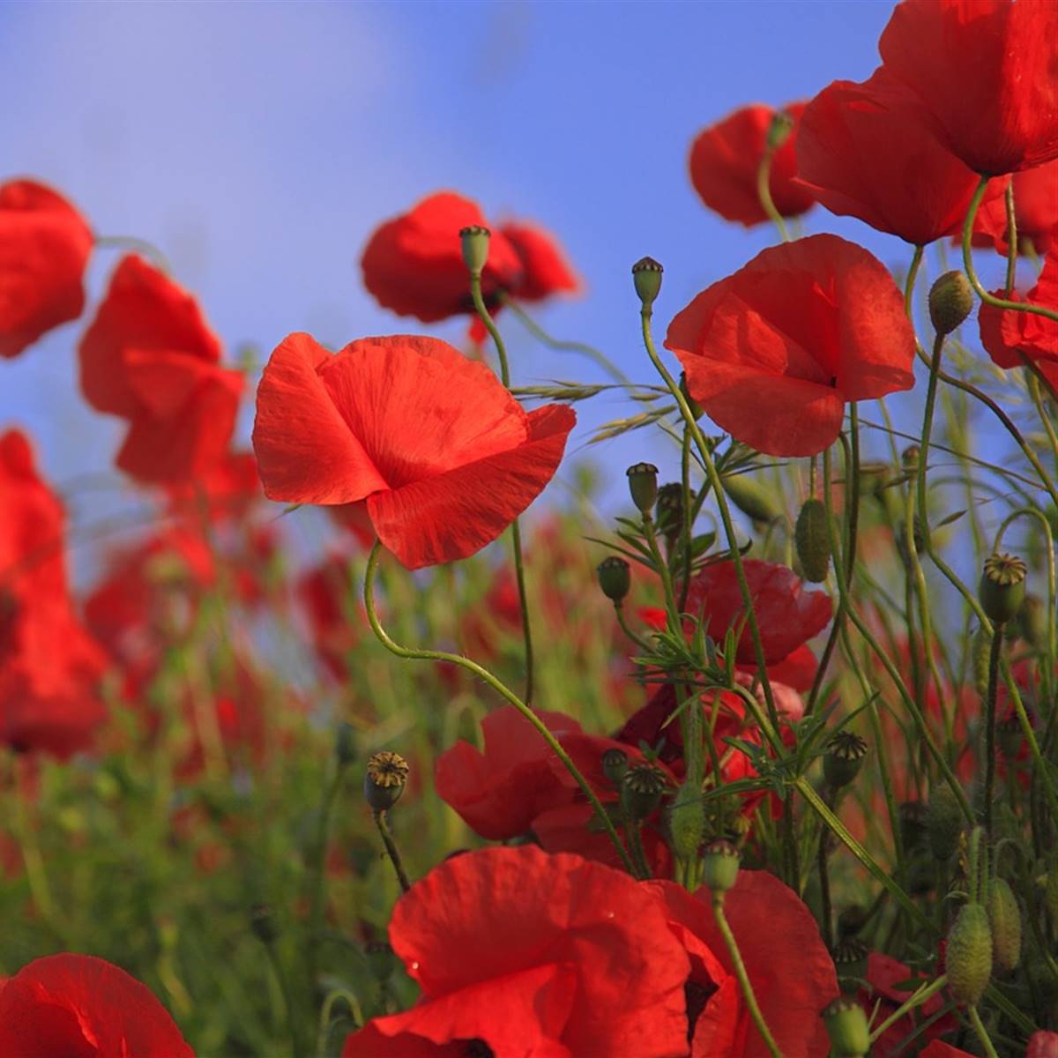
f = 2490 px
The camera depth at the green seed pod seen at (969, 954) is 20 inches.
The red poppy flower seen at (403, 443) lies at a distance from the poppy bud seen at (1004, 925) of about 7 inches.
The poppy bud seen at (1004, 925) is at a depth of 21 inches.
